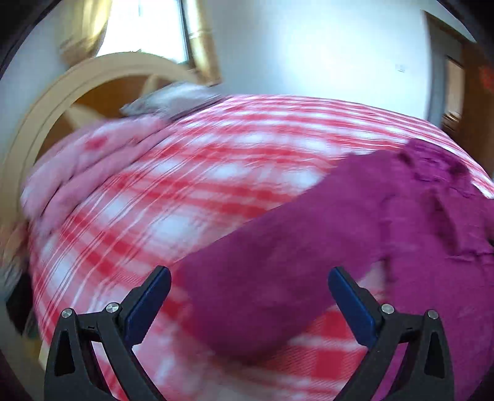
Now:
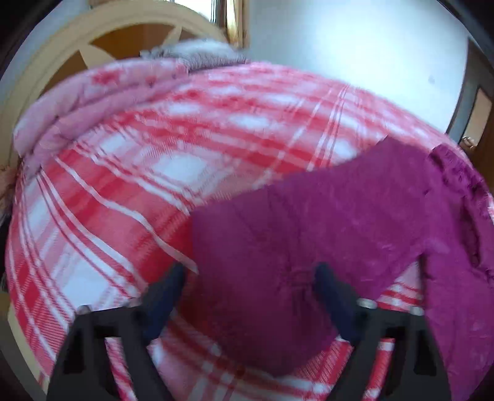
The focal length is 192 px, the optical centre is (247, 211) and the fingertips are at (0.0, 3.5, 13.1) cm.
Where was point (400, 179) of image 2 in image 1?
[356, 195]
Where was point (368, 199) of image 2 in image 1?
[324, 222]
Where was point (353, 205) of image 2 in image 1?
[308, 232]
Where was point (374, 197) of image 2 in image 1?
[330, 219]
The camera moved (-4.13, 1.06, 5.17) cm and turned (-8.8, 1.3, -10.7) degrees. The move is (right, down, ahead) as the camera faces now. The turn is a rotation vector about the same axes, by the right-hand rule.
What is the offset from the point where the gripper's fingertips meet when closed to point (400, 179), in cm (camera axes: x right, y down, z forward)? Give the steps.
Match in image 1: (356, 195)
Lens distortion: too large to triangulate
Depth ≈ 18.5 cm
Right of the camera ≈ 19.5 cm
Down from the camera ≈ -4.1 cm
From the fingertips = (right, down, depth) - fingertips = (19.5, -4.1, 18.5) - (0.0, 3.5, 13.1) = (19.5, -7.6, 5.4) cm
Between the fingers? no
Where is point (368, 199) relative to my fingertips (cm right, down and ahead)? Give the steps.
Match in image 1: (324, 222)
Lens distortion: too large to triangulate
Depth ≈ 17.8 cm
Right of the camera ≈ 13.1 cm
Down from the camera ≈ -1.3 cm
From the fingertips = (right, down, depth) - fingertips = (13.1, -1.3, 17.8) - (0.0, 3.5, 13.1) = (13.1, -4.8, 4.7) cm
Between the fingers? no
